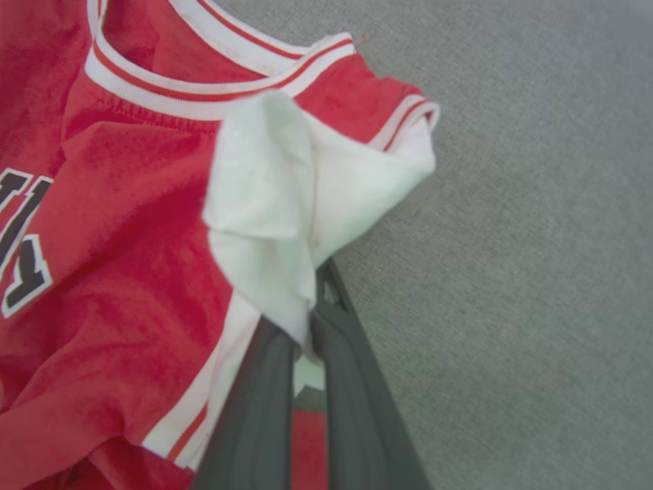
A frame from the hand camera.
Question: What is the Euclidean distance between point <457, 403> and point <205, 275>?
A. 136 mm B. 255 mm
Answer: A

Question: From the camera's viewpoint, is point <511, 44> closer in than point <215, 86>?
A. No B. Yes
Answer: A

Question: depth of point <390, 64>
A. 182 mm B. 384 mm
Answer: A

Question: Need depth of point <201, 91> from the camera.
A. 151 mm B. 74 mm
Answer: A

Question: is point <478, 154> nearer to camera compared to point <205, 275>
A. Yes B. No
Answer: B

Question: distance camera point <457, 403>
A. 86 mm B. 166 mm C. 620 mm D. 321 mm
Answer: B

